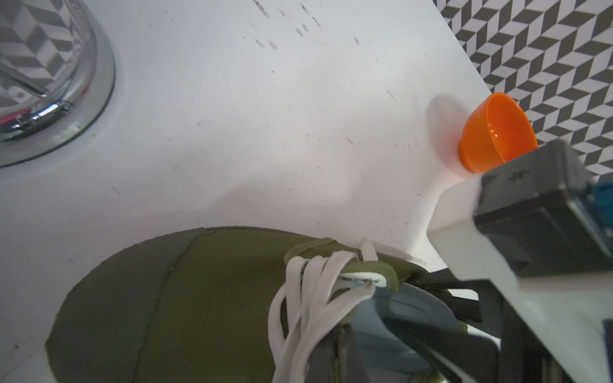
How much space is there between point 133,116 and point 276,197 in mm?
125

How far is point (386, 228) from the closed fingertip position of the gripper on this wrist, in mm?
165

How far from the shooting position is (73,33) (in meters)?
0.145

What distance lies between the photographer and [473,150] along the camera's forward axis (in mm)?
288

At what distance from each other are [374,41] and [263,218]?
0.953 ft

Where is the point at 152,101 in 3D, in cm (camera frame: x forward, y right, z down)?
(17.4, -13.6, -7.5)

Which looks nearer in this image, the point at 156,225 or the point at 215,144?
the point at 156,225

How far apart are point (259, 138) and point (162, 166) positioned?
3.21 inches

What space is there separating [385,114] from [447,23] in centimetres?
29.7

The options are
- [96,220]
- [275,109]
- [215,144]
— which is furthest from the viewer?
[275,109]

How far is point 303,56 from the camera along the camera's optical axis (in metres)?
0.249

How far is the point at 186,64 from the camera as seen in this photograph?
0.192m

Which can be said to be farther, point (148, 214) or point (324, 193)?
point (324, 193)

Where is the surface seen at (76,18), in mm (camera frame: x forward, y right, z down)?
(148, -167, -117)

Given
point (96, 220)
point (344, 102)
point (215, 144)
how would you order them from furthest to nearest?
point (344, 102) > point (215, 144) > point (96, 220)

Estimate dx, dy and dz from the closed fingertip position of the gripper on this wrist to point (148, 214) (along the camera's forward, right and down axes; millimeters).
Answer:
(61, -125, -41)

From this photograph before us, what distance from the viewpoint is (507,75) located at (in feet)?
1.351

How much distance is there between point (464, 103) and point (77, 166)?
0.494 meters

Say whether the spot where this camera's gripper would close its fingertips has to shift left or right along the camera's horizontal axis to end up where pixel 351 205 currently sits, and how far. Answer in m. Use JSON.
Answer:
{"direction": "right", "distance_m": 0.035}

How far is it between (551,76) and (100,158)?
63.5 centimetres

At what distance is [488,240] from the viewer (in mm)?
75

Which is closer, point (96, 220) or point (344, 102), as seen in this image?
point (96, 220)

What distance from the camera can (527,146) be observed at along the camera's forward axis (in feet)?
0.995

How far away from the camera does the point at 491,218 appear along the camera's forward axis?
72mm

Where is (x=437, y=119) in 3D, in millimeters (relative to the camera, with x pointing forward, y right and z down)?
(327, 179, -116)

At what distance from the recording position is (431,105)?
329mm

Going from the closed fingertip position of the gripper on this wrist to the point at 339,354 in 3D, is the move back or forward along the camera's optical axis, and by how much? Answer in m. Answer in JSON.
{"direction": "back", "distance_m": 0.024}
